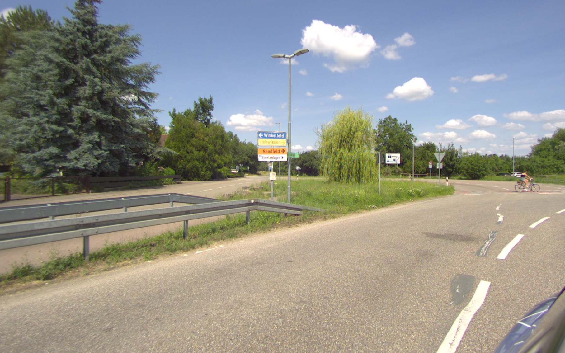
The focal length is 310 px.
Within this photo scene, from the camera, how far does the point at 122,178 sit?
2276 cm

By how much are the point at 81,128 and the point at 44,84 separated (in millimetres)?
3413

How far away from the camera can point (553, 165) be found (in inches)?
2965

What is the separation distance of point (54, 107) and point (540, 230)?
23919 millimetres

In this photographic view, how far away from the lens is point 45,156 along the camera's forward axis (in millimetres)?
18581

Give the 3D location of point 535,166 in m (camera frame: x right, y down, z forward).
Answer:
(60.88, -2.45, 74.98)

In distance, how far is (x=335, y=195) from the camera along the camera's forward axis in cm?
1467

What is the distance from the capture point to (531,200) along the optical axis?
53.4ft

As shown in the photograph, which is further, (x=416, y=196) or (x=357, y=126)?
(x=357, y=126)

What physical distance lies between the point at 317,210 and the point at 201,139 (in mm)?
36465

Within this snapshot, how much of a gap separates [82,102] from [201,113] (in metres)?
42.0

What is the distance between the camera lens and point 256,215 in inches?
354

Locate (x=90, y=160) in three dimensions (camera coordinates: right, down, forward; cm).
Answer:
(-1197, -96, 1912)

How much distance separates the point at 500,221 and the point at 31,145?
2441 centimetres

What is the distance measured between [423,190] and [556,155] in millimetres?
82250

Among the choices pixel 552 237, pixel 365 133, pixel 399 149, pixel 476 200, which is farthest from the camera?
pixel 399 149

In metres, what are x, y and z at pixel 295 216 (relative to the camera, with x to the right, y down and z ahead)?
(0.40, 1.18, 9.59)

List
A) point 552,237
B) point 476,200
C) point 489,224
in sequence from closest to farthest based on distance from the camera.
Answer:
point 552,237 → point 489,224 → point 476,200

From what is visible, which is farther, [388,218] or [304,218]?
[388,218]

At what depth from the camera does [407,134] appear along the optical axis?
76075 mm

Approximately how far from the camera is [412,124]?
79.5m

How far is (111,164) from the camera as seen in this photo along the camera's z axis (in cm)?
2109

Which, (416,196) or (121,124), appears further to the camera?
(121,124)
